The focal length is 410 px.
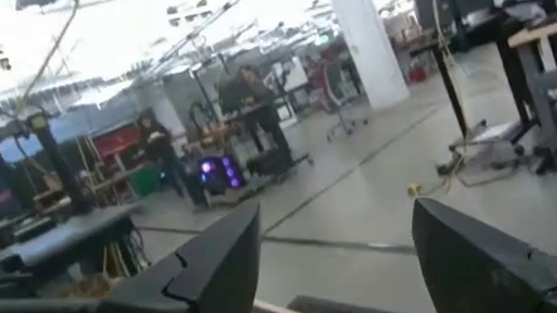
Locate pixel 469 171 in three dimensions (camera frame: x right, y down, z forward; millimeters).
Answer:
(1406, 110, 2917)

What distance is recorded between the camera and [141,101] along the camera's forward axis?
478.5 centimetres

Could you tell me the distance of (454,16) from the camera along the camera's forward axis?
2.677m

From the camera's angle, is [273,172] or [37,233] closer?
[37,233]

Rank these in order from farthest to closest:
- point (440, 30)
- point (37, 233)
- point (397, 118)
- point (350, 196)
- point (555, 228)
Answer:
point (397, 118), point (350, 196), point (440, 30), point (555, 228), point (37, 233)

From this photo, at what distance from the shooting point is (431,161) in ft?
11.164

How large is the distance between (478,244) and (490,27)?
3.041m

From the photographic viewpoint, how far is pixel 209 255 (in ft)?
0.244

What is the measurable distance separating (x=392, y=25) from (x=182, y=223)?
11.186ft

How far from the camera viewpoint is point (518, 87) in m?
2.863

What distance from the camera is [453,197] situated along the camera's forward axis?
2.645 meters

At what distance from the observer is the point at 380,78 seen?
199.40 inches

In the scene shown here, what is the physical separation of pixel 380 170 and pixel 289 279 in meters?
1.620

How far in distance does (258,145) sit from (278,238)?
1.811 metres

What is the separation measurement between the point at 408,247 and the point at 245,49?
3.367 metres

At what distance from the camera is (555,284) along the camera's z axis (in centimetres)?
5.9

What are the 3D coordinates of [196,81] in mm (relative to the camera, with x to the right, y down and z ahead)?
(-967, -902, 4858)

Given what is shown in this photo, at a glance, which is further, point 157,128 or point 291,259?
point 157,128

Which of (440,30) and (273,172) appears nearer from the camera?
(440,30)

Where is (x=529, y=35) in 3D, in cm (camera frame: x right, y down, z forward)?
(146.9, -70.4, 226.2)

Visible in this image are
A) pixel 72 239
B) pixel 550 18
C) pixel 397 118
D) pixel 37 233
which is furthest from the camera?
pixel 397 118

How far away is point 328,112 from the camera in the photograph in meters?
5.138

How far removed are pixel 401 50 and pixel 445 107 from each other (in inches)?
35.34
